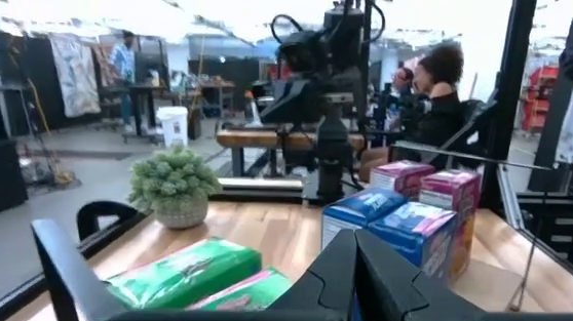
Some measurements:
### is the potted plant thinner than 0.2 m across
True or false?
true

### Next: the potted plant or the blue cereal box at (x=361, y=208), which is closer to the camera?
That would be the blue cereal box.

